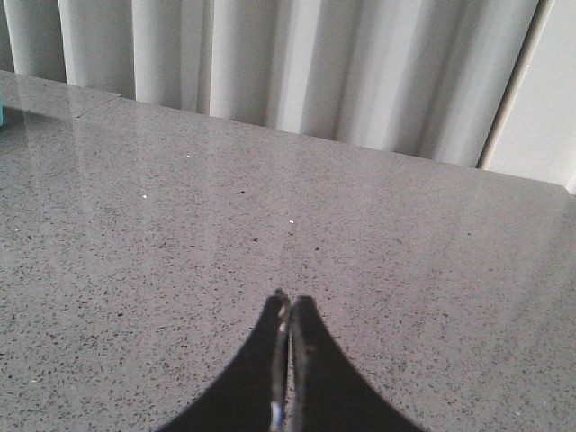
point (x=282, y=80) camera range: 26.1in.
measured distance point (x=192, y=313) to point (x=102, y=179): 8.8in.
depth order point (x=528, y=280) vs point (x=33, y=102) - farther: Point (x=33, y=102).
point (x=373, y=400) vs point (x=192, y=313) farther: Point (x=192, y=313).
